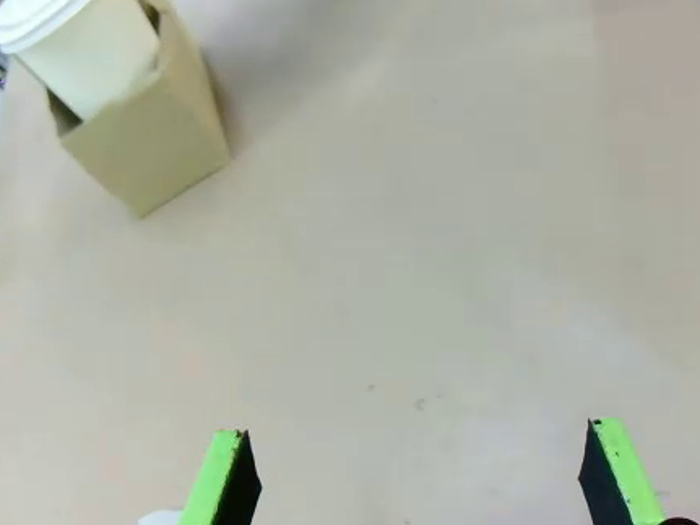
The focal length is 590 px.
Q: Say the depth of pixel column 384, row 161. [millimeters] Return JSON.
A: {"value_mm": 353}
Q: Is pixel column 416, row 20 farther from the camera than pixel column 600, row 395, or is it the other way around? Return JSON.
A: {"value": "pixel column 416, row 20"}
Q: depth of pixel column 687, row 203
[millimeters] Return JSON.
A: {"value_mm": 266}
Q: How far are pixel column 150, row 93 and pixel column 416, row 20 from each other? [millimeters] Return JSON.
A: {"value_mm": 202}
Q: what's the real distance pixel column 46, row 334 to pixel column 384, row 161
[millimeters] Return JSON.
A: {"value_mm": 269}
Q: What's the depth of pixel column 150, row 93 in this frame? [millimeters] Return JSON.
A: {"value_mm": 346}
